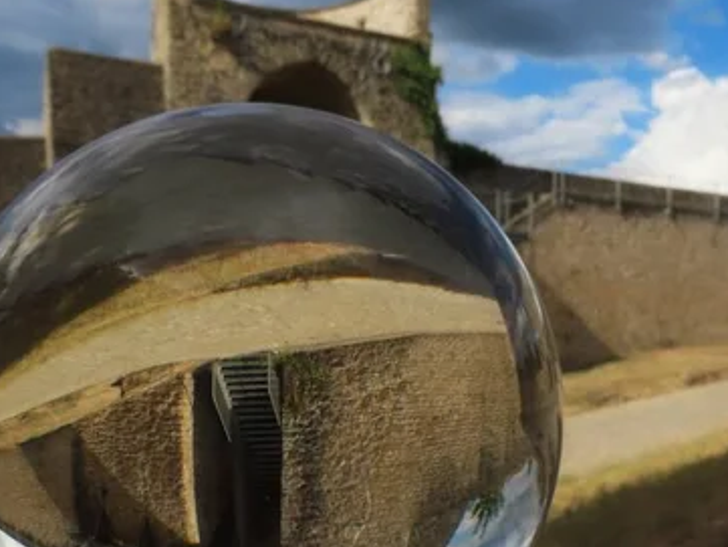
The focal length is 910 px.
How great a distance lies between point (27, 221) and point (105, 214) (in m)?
0.19

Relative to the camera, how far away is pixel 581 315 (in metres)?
22.3

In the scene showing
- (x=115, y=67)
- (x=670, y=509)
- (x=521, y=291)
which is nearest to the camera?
(x=521, y=291)

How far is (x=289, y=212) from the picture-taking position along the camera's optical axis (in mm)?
1370

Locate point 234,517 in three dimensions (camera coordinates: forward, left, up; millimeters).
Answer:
(1254, 181, -342)

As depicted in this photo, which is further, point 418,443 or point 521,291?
point 521,291

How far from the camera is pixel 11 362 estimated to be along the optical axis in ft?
4.45

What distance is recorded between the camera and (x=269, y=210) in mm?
1369

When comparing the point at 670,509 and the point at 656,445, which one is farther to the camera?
the point at 656,445

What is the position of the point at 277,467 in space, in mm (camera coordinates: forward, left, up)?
(1261, 122, -272)

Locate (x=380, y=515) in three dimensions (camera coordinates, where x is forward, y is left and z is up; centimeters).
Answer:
(132, -2, -36)

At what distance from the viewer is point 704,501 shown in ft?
21.5

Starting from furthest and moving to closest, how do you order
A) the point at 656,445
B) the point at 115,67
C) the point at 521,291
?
the point at 115,67 > the point at 656,445 > the point at 521,291

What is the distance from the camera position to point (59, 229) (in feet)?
4.66

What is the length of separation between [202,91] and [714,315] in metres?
15.5

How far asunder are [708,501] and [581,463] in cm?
317

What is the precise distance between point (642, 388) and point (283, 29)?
33.1ft

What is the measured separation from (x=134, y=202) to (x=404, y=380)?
491 millimetres

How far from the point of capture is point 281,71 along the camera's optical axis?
19.0 m

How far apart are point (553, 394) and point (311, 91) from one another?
64.7ft

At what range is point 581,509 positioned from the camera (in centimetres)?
715

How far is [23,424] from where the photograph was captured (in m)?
1.30

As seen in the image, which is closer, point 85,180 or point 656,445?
point 85,180
